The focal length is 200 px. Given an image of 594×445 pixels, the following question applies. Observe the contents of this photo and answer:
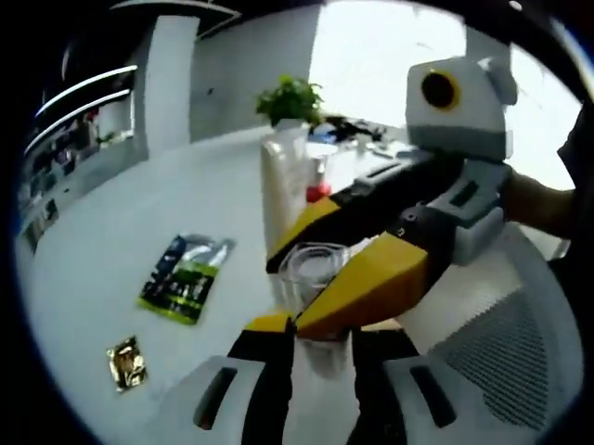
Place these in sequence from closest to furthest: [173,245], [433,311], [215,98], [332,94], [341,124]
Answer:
[433,311] < [173,245] < [341,124] < [332,94] < [215,98]

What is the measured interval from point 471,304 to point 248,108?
287.5 centimetres

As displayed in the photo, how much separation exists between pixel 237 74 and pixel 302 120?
2131 mm

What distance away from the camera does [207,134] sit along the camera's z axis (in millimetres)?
2474

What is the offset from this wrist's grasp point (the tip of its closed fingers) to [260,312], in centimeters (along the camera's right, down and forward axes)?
(-6.0, 4.7, 8.2)

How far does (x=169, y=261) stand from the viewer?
0.239 m

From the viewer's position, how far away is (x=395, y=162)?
0.119 m

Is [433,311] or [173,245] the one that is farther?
[173,245]

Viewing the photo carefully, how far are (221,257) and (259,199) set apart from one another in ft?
0.606

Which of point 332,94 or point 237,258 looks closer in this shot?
point 237,258

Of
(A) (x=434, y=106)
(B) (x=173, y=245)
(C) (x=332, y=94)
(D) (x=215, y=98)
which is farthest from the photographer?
(D) (x=215, y=98)

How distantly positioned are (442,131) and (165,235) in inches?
16.32

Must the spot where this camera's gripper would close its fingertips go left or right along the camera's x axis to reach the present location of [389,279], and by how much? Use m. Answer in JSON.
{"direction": "right", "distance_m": 0.025}

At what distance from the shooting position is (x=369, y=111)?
1857mm

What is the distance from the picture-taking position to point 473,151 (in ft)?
0.256

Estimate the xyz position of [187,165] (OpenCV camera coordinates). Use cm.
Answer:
(-48.1, -23.6, 60.0)

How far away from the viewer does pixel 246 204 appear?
396 mm

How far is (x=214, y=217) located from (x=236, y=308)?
21.1 centimetres

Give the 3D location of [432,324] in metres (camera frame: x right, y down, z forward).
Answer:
(0.153, 0.126, 0.203)

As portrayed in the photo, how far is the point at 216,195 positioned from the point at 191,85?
3114mm

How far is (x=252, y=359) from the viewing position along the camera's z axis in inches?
2.45

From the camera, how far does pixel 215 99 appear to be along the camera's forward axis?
7.025ft

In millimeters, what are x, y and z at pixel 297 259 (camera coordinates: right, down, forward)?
(-8, 14, 90)

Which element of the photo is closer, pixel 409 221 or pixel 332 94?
pixel 409 221

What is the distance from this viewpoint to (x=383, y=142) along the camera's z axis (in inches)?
48.53

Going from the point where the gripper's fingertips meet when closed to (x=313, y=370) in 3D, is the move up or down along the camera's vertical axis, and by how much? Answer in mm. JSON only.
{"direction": "down", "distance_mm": 89}

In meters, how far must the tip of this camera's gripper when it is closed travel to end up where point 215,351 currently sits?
0.132
